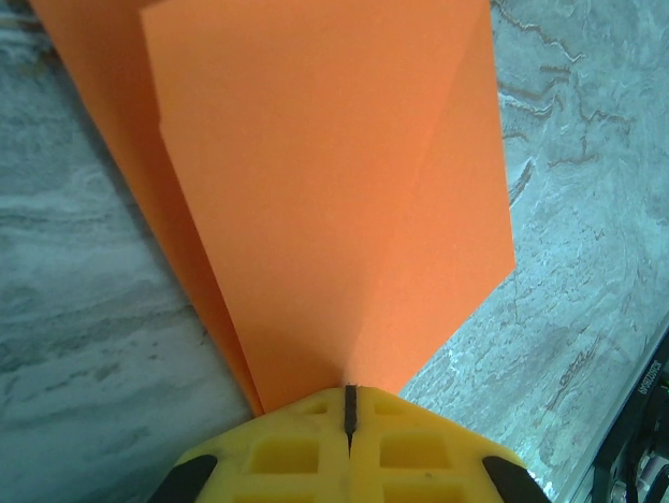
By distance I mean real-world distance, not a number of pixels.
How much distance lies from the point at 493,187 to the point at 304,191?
0.067m

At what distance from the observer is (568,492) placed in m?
0.248

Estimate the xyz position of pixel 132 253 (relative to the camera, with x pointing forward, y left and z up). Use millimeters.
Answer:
(59, 28, 0)

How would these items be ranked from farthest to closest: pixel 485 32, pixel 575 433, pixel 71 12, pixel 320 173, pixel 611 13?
pixel 575 433, pixel 611 13, pixel 485 32, pixel 320 173, pixel 71 12

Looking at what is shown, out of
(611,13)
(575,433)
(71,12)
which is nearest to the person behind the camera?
(71,12)

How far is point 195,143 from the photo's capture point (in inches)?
2.35

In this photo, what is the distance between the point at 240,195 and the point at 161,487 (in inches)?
1.66

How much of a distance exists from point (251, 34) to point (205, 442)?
6.3 cm

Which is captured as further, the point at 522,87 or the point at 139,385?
the point at 522,87

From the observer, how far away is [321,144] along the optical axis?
0.242ft

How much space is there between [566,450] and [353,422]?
0.697ft

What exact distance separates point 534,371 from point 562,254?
49 mm

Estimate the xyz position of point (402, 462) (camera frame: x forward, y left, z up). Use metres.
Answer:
(0.071, -0.012, -0.036)

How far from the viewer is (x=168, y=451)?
2.70 inches

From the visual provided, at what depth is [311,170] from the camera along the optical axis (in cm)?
7.4

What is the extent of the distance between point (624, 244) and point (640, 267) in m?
0.050

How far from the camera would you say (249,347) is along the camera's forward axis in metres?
0.073

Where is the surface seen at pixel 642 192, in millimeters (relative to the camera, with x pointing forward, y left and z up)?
(225, -169, 32)

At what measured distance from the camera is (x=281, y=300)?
0.075 metres

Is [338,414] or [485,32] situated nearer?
[338,414]

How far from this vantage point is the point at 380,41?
7.8cm

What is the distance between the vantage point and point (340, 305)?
3.36 inches

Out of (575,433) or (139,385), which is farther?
(575,433)
